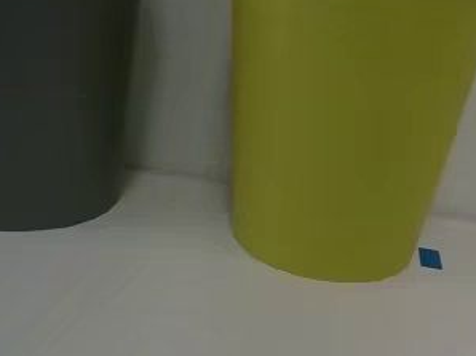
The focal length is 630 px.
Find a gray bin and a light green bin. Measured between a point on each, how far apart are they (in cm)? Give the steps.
Gray bin: at (34, 66), depth ≈ 41.7 cm
Light green bin: at (352, 128), depth ≈ 41.6 cm
Offset in the image plane ≈ 21.7 cm
Depth offset = 41.7 - 41.6 = 0.1 cm
Distance = sqrt(offset in the image plane^2 + depth offset^2) = sqrt(21.7^2 + 0.1^2) = 21.7 cm
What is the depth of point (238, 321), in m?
0.41
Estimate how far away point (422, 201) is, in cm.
48.1
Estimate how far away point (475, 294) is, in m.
0.50
